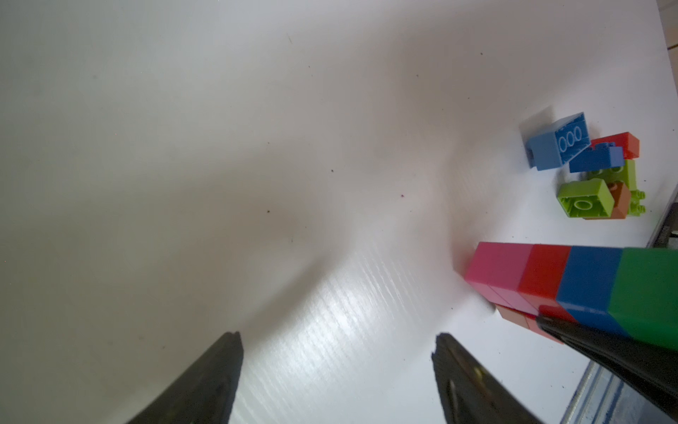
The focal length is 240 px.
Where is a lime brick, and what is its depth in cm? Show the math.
Pixel: (584, 198)
Edge pixels: (585, 180), (586, 217)
Size in pixels = sqrt((586 - 585)**2 + (217 - 180)**2) = 37 px
True size ~ 3.6 cm
Distance from the camera = focal length * true size / size in pixels = 240 * 3.6 / 37 = 23.4 cm
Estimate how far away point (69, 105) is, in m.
0.096
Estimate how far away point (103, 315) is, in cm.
9.8
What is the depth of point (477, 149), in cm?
19.6
